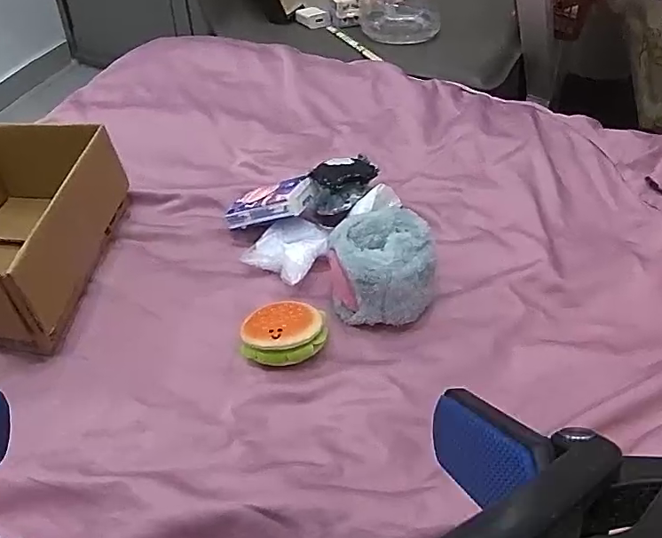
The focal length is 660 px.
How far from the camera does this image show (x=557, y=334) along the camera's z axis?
49.2cm

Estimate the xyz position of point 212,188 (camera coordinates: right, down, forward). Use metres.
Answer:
(-0.113, -0.077, 0.628)

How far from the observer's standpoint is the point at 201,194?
62.5cm

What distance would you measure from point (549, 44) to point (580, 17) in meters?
0.067

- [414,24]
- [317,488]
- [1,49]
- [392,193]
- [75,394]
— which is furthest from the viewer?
[1,49]

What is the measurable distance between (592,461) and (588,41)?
1.129m

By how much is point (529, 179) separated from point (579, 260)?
0.102 m

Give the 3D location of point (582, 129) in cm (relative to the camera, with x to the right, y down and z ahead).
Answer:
(27.1, -14.2, 65.9)

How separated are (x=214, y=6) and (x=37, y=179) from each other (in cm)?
46.2

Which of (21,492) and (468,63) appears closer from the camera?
(21,492)

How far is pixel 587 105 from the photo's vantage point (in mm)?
1045

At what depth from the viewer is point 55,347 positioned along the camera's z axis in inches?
20.00

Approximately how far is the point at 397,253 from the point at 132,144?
1.216ft

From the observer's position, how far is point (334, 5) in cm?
94.8

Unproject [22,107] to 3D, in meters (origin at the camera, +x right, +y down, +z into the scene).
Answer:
(-0.857, -0.453, 1.681)

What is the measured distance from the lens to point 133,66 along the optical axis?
0.826 metres

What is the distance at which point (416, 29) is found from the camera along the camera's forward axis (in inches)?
35.12

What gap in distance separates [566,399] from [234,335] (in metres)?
0.254

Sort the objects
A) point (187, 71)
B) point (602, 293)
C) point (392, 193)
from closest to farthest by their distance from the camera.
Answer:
point (602, 293), point (392, 193), point (187, 71)

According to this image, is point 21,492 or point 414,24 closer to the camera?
point 21,492

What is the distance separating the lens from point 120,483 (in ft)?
1.329

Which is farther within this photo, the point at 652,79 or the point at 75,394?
the point at 652,79

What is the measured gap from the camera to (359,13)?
36.25 inches
